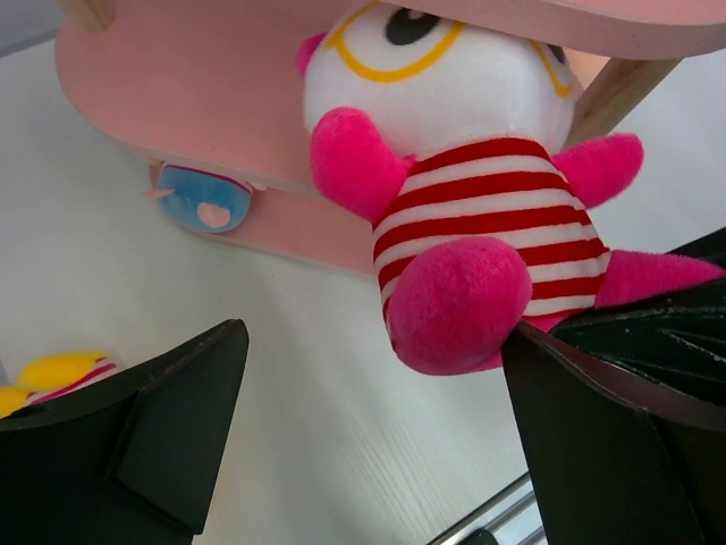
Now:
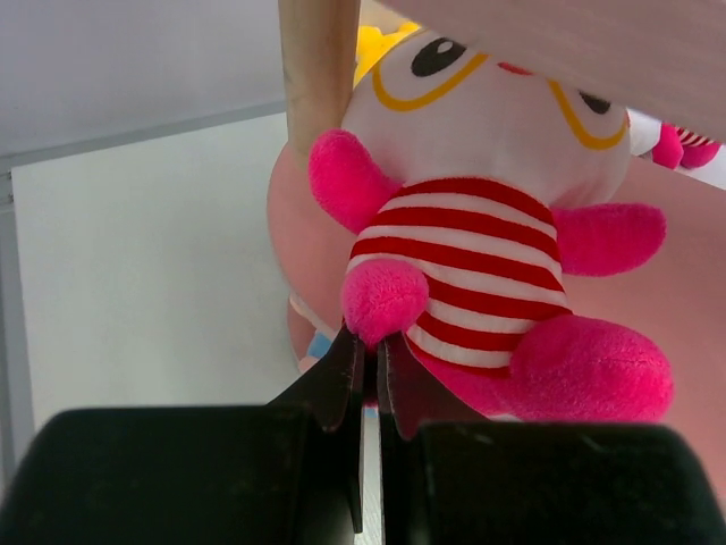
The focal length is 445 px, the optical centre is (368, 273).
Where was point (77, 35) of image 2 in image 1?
out of view
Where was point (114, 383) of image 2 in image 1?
[20, 246]
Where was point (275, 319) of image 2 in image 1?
[143, 181]
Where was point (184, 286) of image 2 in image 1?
[64, 167]
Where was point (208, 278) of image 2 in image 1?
[83, 158]
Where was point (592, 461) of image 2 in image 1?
on the gripper
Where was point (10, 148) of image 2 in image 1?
out of view
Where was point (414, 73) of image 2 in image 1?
moved
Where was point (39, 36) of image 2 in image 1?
out of view
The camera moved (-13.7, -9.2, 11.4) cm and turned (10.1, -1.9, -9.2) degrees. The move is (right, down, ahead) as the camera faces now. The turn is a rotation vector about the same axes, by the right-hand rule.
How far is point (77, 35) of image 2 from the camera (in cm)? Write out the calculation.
Same point in image 1: out of view, so can't triangulate
Depth by eye: about 37.4 cm
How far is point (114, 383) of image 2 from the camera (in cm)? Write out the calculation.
Same point in image 1: (20, 246)
Lens distortion: small
Without the rotation = (20, 246) rotated by (-10.1, 1.9, 9.2) degrees = (47, 271)
Parallax in y = 271 - 383 = -112 px
Pixels from centre = 271 - 273 = -2 px
Depth = (focal length * move down - pixels from centre * move ahead) / parallax = (445 * (-9.2) - (-2) * 11.4) / (-112) = (-4094 - (-22.8)) / (-112) = -4071.2 / (-112) = 36.4 cm
